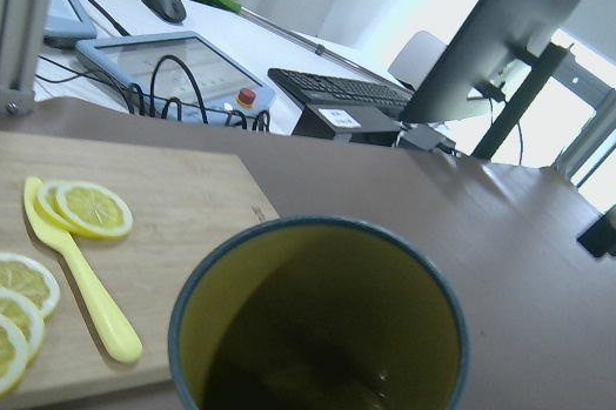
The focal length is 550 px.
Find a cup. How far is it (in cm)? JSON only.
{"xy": [372, 368], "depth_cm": 18.2}
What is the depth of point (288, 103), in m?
1.06
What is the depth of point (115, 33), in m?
0.92
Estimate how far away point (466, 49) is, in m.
0.85
